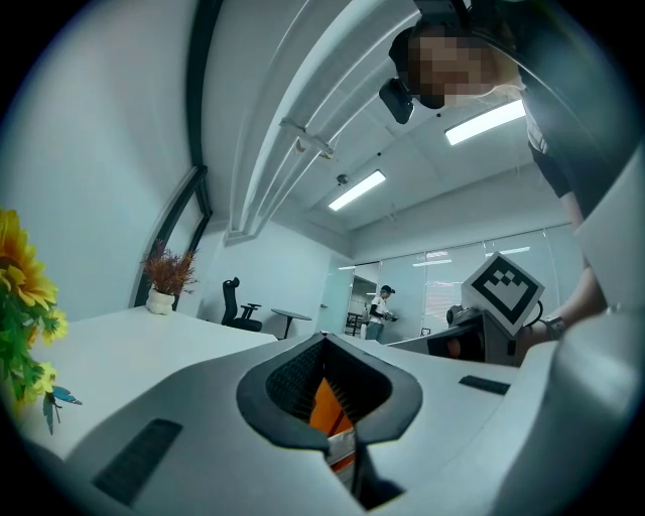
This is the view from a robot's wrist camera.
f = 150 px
Estimate the camera's range to the surface at (241,266). Use cm. A rough figure will do.
Its depth is about 290 centimeters.
How much distance separates the camera from the surface at (443,176) in cm? A rough figure will do.
Roughly 219 centimeters from the viewpoint.
What is the depth separation between the surface at (236,279) and the surface at (366,211), the farther of the two in cm? A rough figure will do.
My estimate is 149 centimeters.
Between the surface at (354,318) and the surface at (241,266), what's the distance in cm? A rough figure will do.
Close to 309 centimeters.
Estimate the extra distance from the camera to the surface at (309,243) compared with the surface at (429,195). Use cm. A rough figure will do.
I'd say 122 centimeters.
What's the distance to the surface at (354,318) from the camera position in cm? A rough figure will do.
391 centimeters.
Straight-line distance, the surface at (309,243) to the surface at (366,211) in cm? A rough figure will do.
~170 centimeters
